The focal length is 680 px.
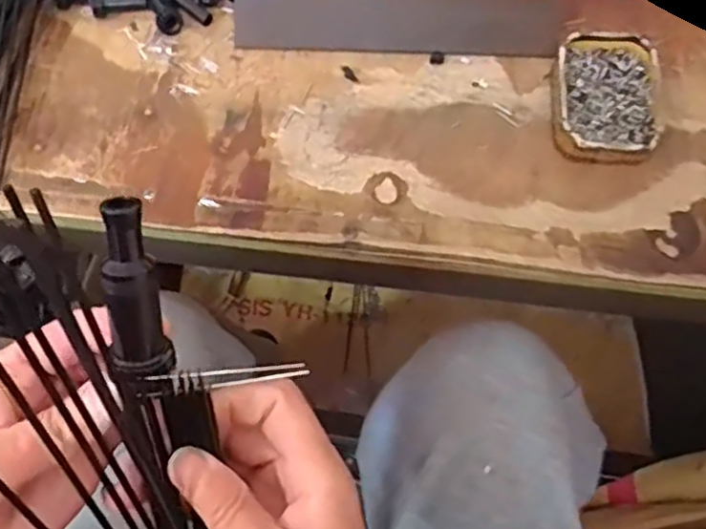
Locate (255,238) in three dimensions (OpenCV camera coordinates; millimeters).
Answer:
(-59, -16, 410)

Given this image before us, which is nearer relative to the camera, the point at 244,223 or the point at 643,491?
the point at 244,223

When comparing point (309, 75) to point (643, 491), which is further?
point (643, 491)

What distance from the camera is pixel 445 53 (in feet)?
1.527

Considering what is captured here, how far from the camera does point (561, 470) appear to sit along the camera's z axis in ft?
1.404

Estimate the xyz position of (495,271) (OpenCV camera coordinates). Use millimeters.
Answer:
(84, 4, 405)

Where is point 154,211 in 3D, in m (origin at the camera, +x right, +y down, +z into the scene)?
(-0.123, -0.033, 0.416)

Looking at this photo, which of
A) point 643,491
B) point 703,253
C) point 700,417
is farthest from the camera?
point 700,417

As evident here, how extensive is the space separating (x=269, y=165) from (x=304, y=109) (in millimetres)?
49

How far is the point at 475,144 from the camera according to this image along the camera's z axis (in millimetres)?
438

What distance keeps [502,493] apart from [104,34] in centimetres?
40.4

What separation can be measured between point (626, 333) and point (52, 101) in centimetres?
93.5

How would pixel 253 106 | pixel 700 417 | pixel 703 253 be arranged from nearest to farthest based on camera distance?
pixel 703 253
pixel 253 106
pixel 700 417

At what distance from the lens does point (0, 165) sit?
426mm

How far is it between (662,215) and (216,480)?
0.299 meters

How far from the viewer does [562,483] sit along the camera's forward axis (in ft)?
1.395

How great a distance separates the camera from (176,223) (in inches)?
16.18

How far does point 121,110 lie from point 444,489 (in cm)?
32.0

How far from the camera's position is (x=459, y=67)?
0.461 metres

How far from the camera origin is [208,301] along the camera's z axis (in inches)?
44.17

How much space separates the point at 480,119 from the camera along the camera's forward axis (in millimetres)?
445

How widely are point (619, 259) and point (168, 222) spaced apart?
26.6 cm

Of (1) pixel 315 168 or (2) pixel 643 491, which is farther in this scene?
(2) pixel 643 491
